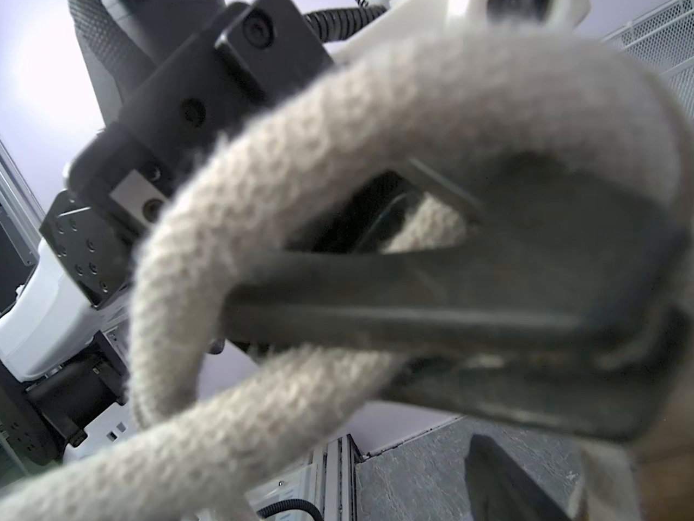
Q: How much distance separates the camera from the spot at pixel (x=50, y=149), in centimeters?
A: roughly 55.0 cm
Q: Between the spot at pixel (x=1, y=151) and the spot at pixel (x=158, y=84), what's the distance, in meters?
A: roughly 0.688 m
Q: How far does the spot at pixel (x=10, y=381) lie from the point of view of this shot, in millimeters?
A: roughly 263 mm
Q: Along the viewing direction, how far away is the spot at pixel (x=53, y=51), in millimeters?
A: roughly 516 mm
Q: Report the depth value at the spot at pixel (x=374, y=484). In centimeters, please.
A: roughly 56.6 cm
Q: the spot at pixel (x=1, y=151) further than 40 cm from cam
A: yes
